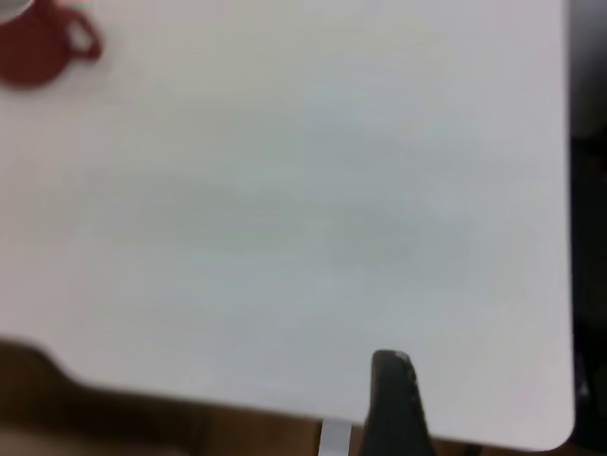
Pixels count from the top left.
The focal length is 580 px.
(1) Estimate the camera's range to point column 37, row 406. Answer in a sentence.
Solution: The camera is 504 millimetres from point column 37, row 406.
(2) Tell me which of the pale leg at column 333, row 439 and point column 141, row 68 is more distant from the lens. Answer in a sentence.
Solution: I think point column 141, row 68.
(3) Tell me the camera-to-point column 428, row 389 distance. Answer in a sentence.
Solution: The camera is 480 millimetres from point column 428, row 389.
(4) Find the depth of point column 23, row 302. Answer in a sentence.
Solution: The depth is 493 millimetres.
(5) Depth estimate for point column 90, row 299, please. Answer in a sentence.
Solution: The camera is 496 millimetres from point column 90, row 299.
